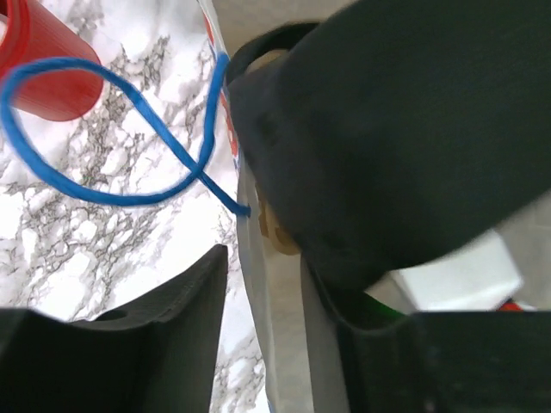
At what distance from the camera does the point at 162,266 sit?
0.42m

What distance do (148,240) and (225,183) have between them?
12.0 centimetres

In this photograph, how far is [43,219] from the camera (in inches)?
16.18

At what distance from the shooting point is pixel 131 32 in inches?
15.97

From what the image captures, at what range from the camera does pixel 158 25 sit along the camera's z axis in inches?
16.01

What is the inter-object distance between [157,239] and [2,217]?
0.622ft

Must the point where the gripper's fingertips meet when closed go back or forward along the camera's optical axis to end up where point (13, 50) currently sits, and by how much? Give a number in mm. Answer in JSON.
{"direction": "forward", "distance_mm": 118}

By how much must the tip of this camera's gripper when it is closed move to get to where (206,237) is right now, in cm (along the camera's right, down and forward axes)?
(-8.3, 1.4, 27.3)

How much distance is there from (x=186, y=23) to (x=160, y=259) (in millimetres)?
292

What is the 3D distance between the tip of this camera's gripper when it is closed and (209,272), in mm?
42

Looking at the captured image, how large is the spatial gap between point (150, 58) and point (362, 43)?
0.42 metres

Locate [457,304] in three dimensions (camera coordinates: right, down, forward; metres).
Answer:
(0.086, 0.045, 0.159)

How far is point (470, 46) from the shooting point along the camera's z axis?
50 millimetres

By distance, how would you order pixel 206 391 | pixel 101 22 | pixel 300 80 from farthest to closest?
pixel 101 22, pixel 206 391, pixel 300 80

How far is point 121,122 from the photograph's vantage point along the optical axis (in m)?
0.41

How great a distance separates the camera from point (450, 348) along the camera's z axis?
0.104 ft

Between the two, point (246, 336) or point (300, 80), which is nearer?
point (300, 80)

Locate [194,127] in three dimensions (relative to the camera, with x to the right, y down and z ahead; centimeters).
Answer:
(-10.3, -10.2, 41.5)

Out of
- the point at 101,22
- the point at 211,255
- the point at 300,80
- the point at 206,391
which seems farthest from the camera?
the point at 101,22

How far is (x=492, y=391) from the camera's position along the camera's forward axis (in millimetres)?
30

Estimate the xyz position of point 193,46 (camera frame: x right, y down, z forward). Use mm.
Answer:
(-104, -202, 410)

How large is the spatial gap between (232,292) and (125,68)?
0.31 metres

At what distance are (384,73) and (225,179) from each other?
378 millimetres

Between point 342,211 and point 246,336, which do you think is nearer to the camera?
point 342,211

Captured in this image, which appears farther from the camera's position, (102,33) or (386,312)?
(102,33)

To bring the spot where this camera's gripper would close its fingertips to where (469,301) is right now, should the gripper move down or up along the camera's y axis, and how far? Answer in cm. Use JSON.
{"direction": "down", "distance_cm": 2.5}

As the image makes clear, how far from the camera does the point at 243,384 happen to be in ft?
1.43
